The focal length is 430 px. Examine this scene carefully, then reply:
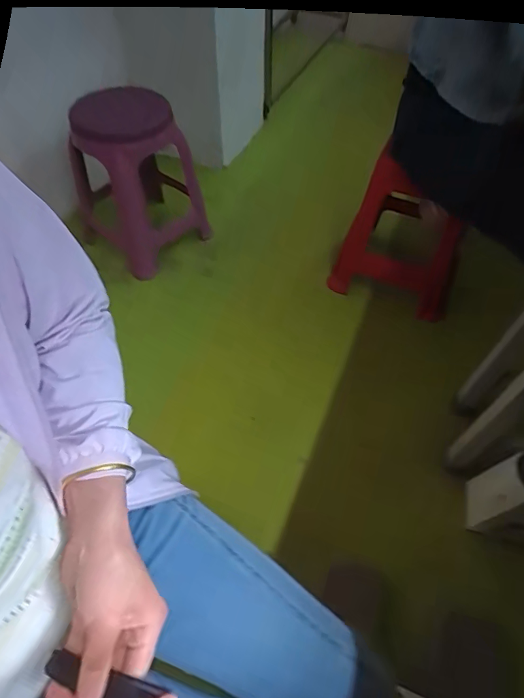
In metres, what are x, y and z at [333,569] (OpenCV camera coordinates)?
(0.164, 0.508, 0.983)

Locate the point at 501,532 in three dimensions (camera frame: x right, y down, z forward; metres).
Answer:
(0.507, 0.388, 0.904)

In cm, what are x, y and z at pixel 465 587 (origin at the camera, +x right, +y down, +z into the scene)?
(41.8, 49.1, 88.0)

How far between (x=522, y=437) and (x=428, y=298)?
66.6 cm

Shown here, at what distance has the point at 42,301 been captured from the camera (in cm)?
32.5

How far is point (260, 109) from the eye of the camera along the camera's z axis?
188.2 cm

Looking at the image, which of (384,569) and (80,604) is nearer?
(80,604)

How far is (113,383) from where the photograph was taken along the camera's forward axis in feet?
1.25

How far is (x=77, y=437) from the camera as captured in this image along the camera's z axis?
0.34 metres

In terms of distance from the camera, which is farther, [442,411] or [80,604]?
[442,411]

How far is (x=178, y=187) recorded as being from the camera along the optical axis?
1477mm

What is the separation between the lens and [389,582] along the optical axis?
0.93 m

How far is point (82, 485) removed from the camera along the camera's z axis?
1.098 ft

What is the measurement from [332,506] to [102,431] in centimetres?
77.0

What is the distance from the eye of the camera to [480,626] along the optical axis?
2.805 ft

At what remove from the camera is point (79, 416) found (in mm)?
352

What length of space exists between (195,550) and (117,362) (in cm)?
22.1

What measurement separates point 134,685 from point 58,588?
88 millimetres

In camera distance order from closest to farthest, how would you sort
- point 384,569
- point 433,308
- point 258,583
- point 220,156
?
point 258,583
point 384,569
point 433,308
point 220,156

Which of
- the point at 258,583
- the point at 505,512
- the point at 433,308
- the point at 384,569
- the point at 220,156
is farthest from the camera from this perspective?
the point at 220,156

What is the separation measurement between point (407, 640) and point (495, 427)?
48.4 centimetres

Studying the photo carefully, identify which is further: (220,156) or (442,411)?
(220,156)
